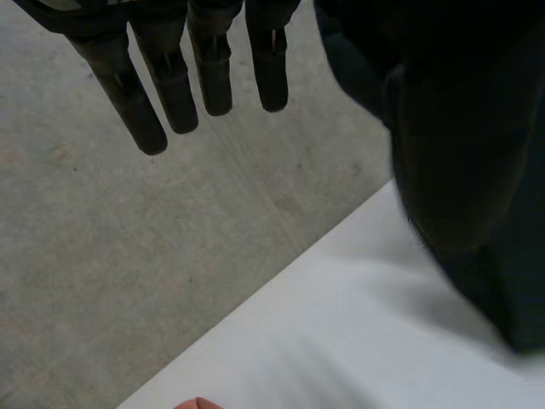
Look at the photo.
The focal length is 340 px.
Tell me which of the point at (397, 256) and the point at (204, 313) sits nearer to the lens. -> the point at (397, 256)
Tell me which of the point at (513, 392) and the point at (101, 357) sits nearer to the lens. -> the point at (513, 392)
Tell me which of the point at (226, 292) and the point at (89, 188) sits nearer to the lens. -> the point at (89, 188)
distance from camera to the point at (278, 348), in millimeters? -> approx. 458 mm
